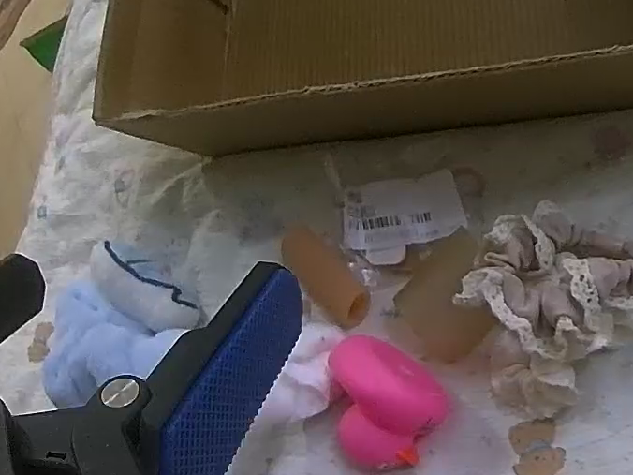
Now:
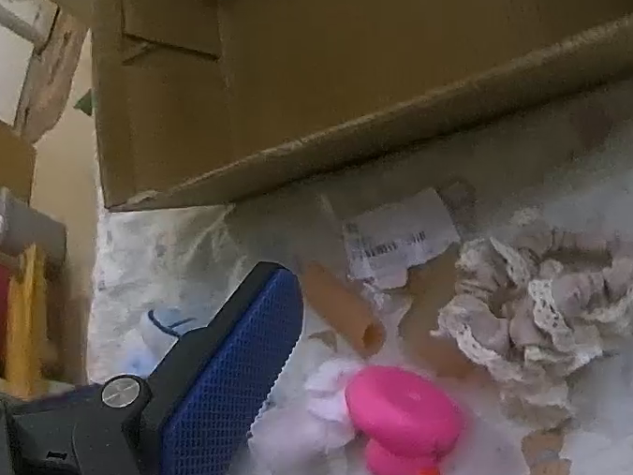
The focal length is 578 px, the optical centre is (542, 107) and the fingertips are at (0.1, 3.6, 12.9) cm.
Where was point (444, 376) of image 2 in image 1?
[430, 358]
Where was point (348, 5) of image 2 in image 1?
out of view
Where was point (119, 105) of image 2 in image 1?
[130, 19]
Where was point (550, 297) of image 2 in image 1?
[588, 273]
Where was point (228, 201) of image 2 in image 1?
[208, 154]
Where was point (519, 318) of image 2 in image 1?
[549, 292]
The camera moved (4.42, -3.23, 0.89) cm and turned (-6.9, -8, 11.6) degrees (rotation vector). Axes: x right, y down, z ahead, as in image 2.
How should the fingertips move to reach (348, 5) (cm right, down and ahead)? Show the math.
In image 1: out of view, so can't triangulate
Estimated depth ≈ 30.2 cm
Right of the camera ≈ -10.7 cm
Down from the camera ≈ -5.6 cm
From the fingertips = (right, down, depth) − fingertips = (-10.7, -5.6, 30.2) − (0.1, 3.6, 12.9) = (-10.8, -9.2, 17.3) cm
Between the fingers? no
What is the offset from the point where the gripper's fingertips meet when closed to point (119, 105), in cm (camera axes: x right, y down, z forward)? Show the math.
In image 1: (130, 19)
Lens distortion: too large to triangulate
Estimated depth ≈ 24.1 cm
Right of the camera ≈ -22.0 cm
Down from the camera ≈ -0.1 cm
From the fingertips = (right, down, depth) − fingertips = (-22.0, -0.1, 24.1) − (0.1, 3.6, 12.9) = (-22.1, -3.7, 11.2) cm
Between the fingers? no
